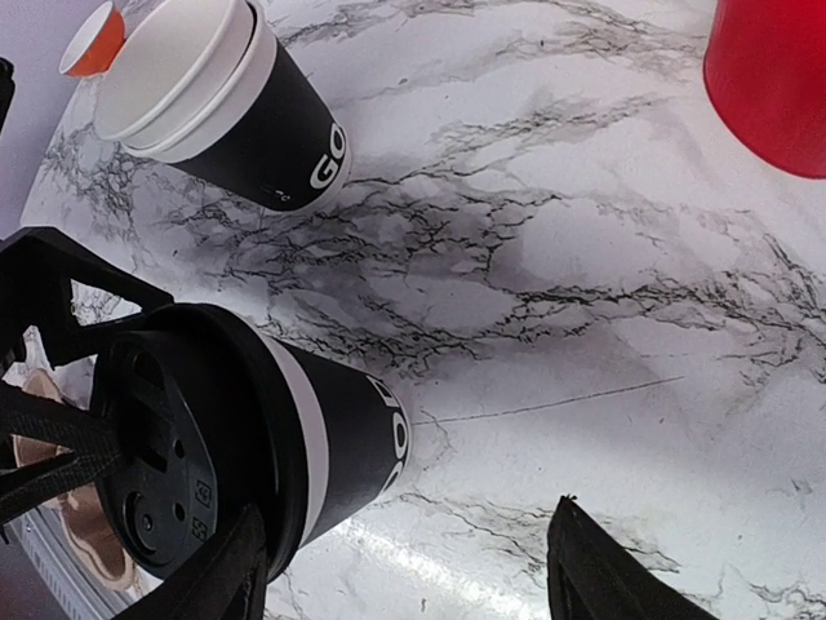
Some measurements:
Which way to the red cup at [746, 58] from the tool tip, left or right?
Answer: Right
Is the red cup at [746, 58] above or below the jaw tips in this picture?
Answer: Above
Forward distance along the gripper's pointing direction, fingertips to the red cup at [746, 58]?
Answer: ~100 mm
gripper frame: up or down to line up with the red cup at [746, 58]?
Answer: Up
